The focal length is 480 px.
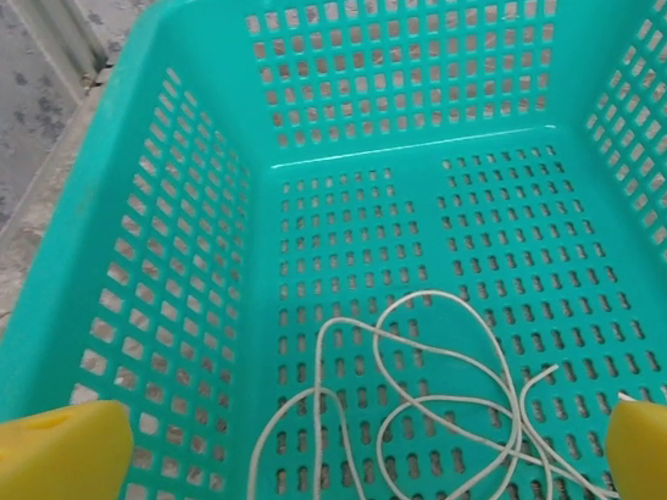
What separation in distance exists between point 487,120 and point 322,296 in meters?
0.149

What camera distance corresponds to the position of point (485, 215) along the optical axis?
0.256 m

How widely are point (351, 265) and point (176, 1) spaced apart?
0.158 meters

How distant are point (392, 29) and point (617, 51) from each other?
0.118 meters

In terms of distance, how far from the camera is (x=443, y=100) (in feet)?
0.919

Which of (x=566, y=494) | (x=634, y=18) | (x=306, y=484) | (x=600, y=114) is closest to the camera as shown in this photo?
(x=566, y=494)

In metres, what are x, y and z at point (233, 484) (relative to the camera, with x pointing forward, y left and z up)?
(0.192, 0.040, -0.093)

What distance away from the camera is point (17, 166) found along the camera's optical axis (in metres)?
0.413

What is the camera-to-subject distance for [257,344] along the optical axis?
231 mm

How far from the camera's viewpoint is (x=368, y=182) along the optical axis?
0.286 meters

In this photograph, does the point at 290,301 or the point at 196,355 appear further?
the point at 290,301

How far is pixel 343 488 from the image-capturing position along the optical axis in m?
0.187

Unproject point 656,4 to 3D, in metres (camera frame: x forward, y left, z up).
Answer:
(0.211, -0.150, 0.114)

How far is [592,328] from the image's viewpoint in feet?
0.685

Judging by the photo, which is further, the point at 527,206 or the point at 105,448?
the point at 527,206

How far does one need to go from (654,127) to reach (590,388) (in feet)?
0.422

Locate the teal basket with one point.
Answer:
(403,54)

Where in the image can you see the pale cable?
(439,399)

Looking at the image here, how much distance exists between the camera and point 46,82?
1.475 ft
